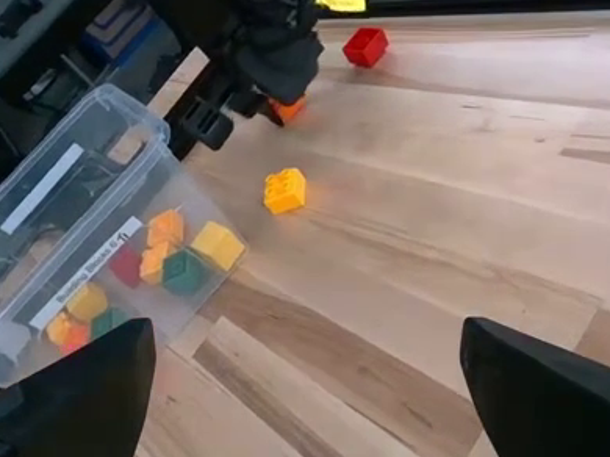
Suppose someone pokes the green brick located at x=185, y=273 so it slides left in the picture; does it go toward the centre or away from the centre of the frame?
Away from the centre.

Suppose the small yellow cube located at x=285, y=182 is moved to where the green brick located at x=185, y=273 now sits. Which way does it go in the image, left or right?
Left.

